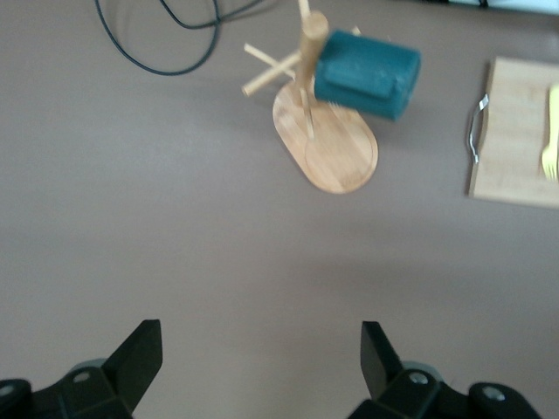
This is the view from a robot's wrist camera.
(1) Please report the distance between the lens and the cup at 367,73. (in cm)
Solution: 34.4 cm
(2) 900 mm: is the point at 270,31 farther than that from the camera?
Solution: No
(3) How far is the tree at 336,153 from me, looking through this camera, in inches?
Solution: 23.6 in
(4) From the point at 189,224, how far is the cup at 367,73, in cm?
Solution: 40.8 cm
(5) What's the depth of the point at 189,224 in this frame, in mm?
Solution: 618 mm
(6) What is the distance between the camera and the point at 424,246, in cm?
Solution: 62.4 cm
